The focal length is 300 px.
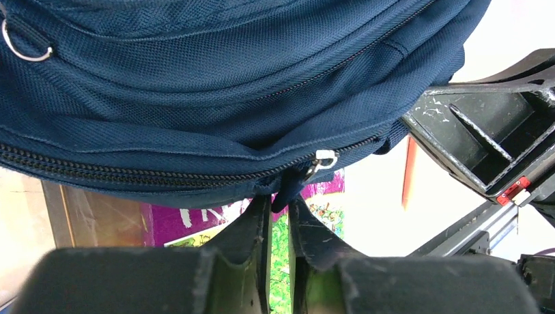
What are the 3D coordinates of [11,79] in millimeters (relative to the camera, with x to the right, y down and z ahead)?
(-89, -26, 98)

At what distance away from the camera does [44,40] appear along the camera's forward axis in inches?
3.78

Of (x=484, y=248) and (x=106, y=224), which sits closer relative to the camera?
(x=106, y=224)

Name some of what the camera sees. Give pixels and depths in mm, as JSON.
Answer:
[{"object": "student bag", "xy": [189, 97], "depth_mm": 115}]

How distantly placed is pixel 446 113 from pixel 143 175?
165 mm

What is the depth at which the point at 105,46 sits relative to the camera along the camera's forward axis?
10.1cm

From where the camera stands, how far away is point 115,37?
0.330 feet

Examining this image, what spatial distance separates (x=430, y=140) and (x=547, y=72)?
78 mm

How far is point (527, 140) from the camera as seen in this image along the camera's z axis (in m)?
0.17

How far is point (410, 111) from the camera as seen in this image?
0.17 metres

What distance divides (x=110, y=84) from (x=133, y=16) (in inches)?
0.98

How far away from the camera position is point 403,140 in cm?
34.9

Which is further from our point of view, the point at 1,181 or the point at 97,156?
the point at 1,181

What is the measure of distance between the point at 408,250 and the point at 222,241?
35.9 cm

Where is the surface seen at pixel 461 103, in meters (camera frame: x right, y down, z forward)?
(0.108, -0.031, 0.171)

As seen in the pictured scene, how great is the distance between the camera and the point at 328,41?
0.418 ft

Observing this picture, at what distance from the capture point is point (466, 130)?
17.6 cm

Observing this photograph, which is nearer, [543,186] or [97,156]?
[97,156]
